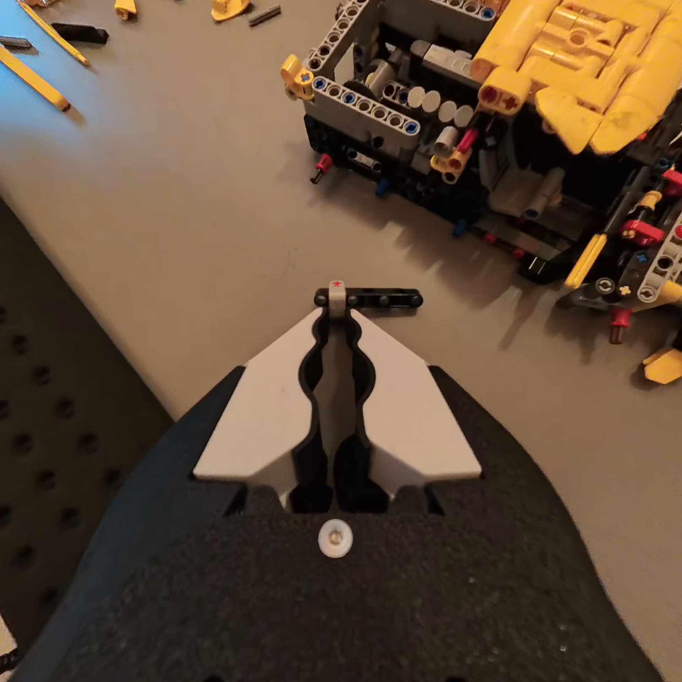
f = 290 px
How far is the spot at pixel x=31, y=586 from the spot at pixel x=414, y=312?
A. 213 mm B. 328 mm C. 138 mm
A
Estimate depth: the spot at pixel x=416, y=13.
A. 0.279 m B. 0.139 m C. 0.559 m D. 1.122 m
B
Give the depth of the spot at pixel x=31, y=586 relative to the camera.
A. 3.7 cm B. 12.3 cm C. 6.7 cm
B
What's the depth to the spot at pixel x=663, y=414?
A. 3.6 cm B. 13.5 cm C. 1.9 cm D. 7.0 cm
B
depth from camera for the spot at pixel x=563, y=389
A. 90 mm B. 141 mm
B
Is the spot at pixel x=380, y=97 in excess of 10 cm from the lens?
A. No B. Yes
B
